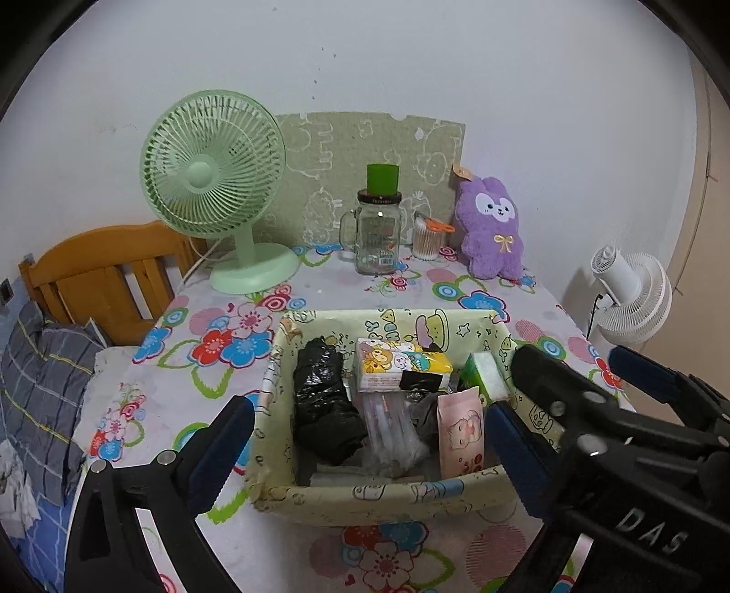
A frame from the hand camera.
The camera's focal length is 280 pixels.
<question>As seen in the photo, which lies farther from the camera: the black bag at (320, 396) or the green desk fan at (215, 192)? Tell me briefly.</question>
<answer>The green desk fan is the farther one.</answer>
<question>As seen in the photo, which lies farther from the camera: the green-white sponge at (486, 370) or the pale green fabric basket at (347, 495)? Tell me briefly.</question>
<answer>The green-white sponge is the farther one.</answer>
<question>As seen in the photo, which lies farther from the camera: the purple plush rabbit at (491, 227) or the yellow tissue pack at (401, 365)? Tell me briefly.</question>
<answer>The purple plush rabbit is the farther one.</answer>
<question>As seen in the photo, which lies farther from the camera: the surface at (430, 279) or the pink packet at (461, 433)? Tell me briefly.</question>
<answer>The surface at (430, 279) is the farther one.</answer>
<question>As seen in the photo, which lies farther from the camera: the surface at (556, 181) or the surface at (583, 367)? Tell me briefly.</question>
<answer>The surface at (556, 181) is the farther one.</answer>
